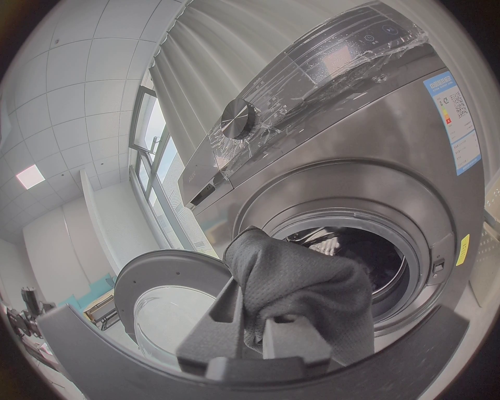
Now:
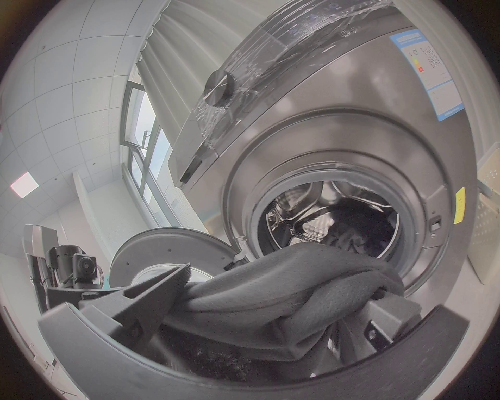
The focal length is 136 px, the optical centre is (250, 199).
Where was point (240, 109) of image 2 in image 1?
[260, 146]
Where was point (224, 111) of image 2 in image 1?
[243, 145]
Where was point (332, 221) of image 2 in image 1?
[338, 244]
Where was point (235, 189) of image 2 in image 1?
[247, 220]
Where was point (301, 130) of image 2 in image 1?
[322, 175]
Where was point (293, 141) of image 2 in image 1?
[312, 185]
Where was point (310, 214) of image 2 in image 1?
[317, 237]
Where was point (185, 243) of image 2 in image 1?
[194, 267]
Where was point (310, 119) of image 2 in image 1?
[332, 166]
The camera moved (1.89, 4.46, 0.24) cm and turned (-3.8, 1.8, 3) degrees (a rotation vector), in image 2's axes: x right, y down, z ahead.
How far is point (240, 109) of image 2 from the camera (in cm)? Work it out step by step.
Same point in image 1: (260, 146)
Lens distortion: too large to triangulate
Depth ≈ 17.8 cm
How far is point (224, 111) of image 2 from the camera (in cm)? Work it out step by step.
Same point in image 1: (243, 145)
Lens distortion: too large to triangulate
Depth ≈ 18.7 cm
